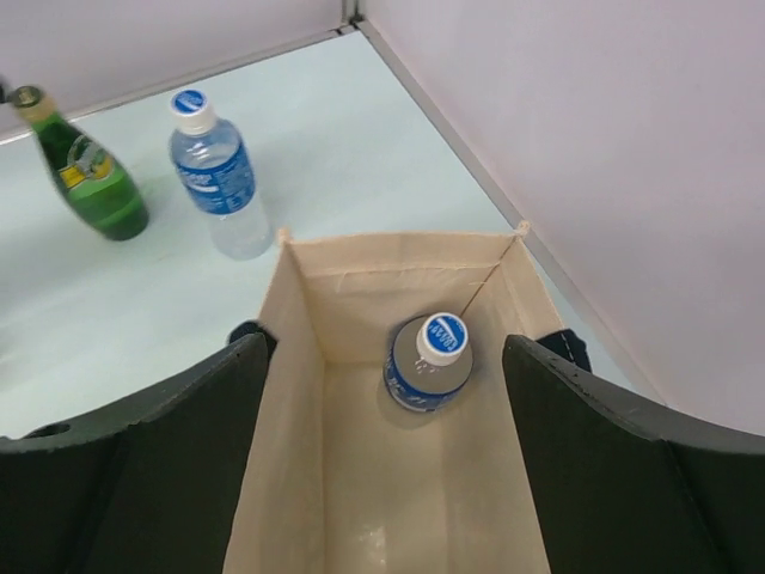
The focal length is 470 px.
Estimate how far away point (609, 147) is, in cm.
43.5
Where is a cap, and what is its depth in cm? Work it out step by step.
Pixel: (442, 337)
Edge pixels: (427, 361), (457, 316)
Size in pixels = sqrt((457 - 427)^2 + (361 - 316)^2) = 54 px
True size: about 3.5 cm
Distance from the camera = focal length * true size / size in pixels = 470 * 3.5 / 54 = 30.5 cm
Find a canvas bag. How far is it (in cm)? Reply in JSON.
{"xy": [360, 484], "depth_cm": 43.9}
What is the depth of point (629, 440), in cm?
7.4
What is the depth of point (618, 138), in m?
0.421
